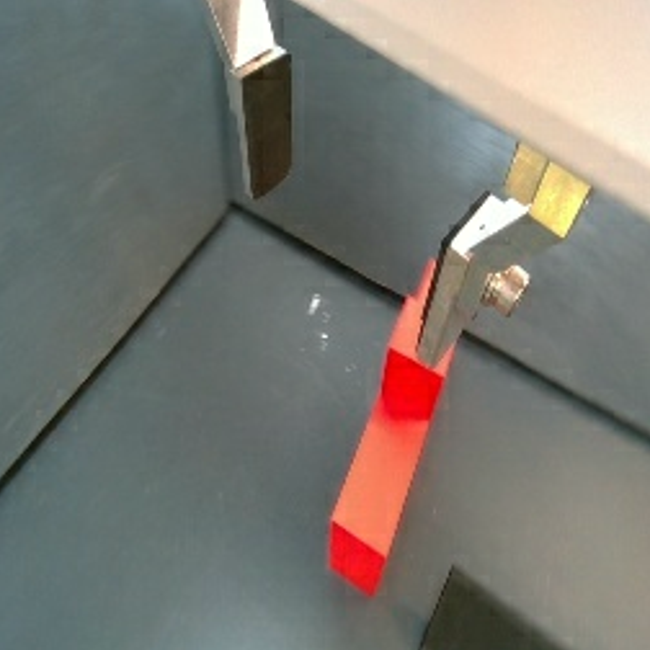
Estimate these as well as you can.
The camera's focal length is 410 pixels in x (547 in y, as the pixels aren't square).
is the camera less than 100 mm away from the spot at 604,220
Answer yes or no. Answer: no
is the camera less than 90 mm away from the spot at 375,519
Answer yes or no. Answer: no
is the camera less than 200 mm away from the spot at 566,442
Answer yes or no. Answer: no
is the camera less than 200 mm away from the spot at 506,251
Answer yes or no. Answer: yes
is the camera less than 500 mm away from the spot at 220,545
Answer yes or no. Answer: yes
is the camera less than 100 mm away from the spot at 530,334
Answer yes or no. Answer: no
